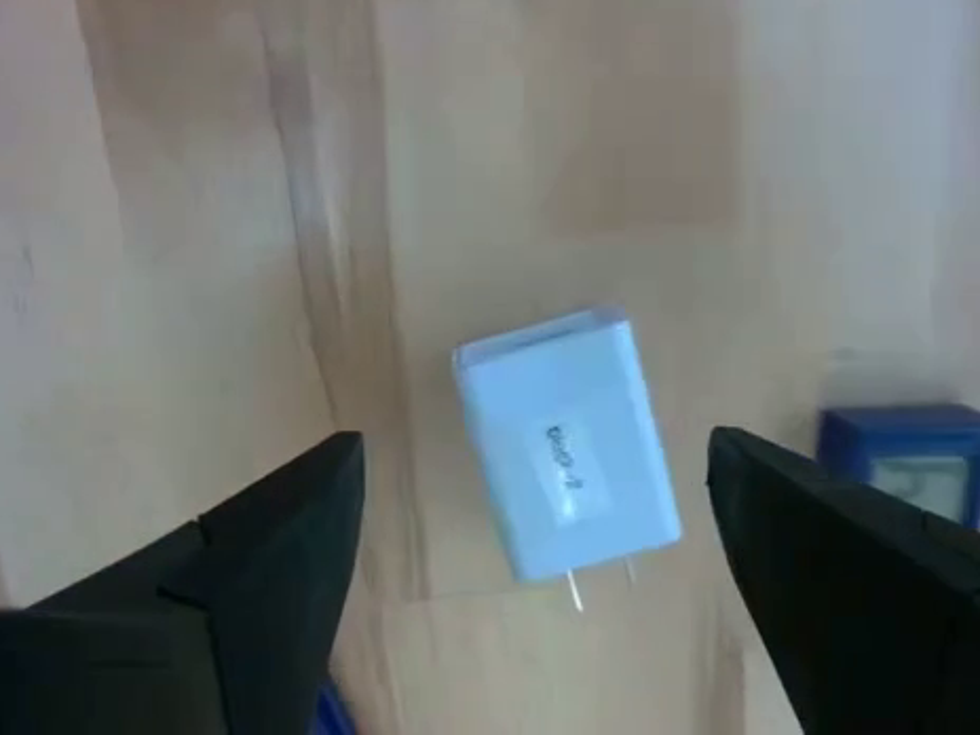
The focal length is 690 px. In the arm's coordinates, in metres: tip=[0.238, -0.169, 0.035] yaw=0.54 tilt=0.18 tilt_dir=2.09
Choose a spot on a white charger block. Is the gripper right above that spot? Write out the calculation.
White charger block: at (562, 429)
Spot straight below the gripper: (539, 419)
Offset right in the picture: about 0.004 m
Offset up in the picture: about -0.003 m
Picture right, in the arm's axes = (cos(yaw), sin(yaw)) = (cos(0.54), sin(0.54)) = (0.858, 0.514)
Picture up, in the arm's axes = (-sin(yaw), cos(yaw)) = (-0.514, 0.858)
Move = offset right * picture right + offset up * picture up = 0.004 * (0.858, 0.514) + (-0.003) * (-0.514, 0.858) = (0.005, -0.001) m
Target = tip + move = (0.238, -0.169) + (0.005, -0.001) = (0.243, -0.170) m
Length of the move = sqrt(0.005^2 + (-0.001)^2) = 0.005 m
Lined up (within 0.02 m)? 0.005 < 0.02, so yes
